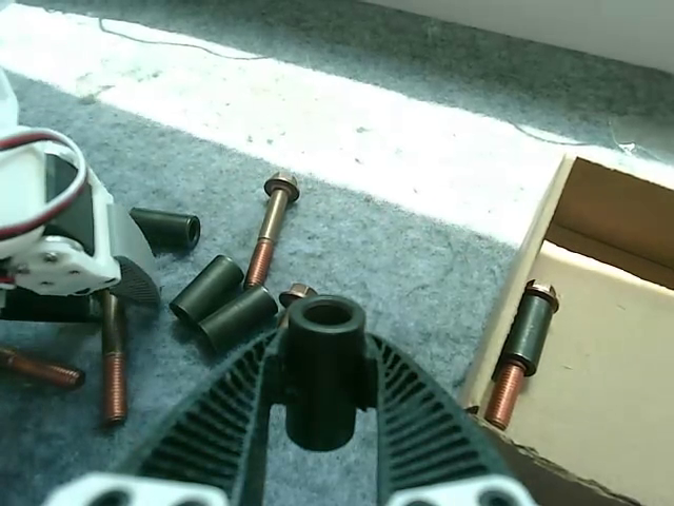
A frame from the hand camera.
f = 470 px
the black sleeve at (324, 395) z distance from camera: 0.116m.
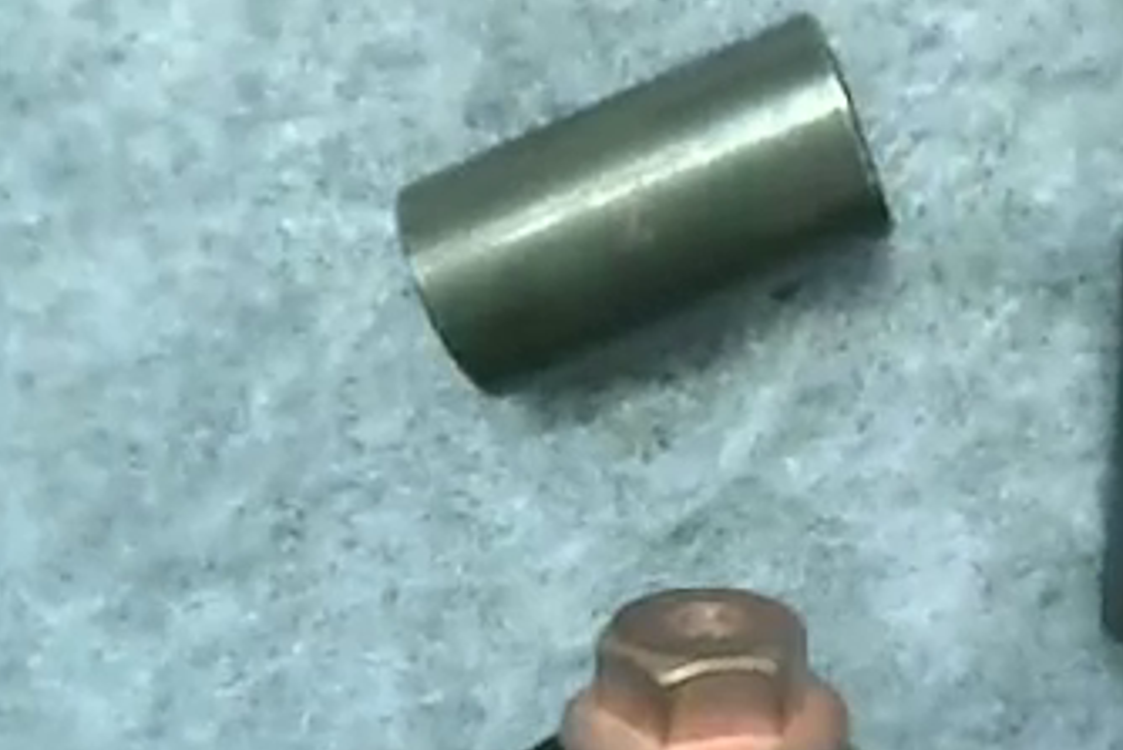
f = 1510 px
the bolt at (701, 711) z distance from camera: 0.106m.
